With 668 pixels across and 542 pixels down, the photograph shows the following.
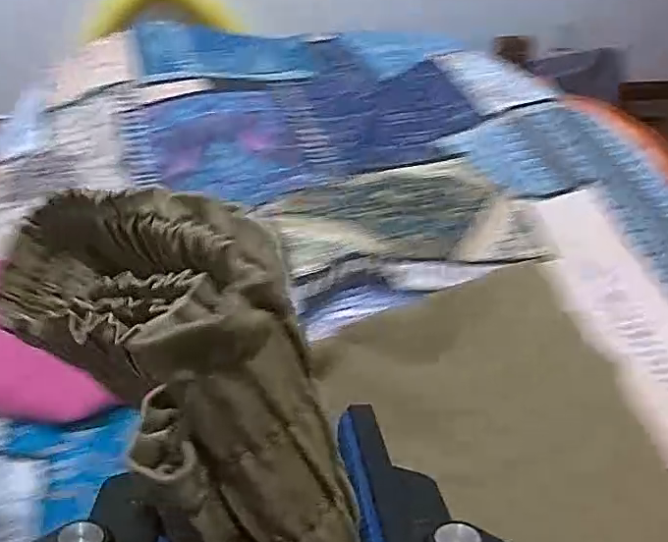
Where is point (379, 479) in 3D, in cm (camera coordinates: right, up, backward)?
(0.7, -3.2, -8.8)

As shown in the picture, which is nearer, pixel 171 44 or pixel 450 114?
pixel 450 114

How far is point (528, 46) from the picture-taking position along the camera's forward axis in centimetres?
107.9

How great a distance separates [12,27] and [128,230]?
157.4 cm

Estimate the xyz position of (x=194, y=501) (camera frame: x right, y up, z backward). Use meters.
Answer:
(-0.019, -0.031, -0.077)

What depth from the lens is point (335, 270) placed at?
434 mm

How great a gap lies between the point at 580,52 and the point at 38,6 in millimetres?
1573

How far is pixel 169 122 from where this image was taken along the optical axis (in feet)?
2.26

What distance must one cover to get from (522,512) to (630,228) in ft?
1.18

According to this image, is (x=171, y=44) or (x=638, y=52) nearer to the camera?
(x=171, y=44)

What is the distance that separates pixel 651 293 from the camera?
47.4 cm

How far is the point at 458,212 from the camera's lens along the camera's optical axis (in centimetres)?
52.4

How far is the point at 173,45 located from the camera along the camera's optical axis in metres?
0.78

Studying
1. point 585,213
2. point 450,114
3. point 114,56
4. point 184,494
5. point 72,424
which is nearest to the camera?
point 184,494

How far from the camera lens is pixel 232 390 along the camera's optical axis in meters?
0.08

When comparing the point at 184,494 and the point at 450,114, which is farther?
the point at 450,114

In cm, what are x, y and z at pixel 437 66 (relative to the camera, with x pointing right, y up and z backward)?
(13.6, 26.0, -73.6)

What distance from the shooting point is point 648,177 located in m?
0.57

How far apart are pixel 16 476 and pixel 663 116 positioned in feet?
7.40

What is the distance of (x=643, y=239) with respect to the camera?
51.7 cm

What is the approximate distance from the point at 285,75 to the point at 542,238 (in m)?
0.43

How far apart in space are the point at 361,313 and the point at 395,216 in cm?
13.3

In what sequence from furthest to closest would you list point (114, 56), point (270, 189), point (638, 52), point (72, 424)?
point (638, 52), point (114, 56), point (270, 189), point (72, 424)
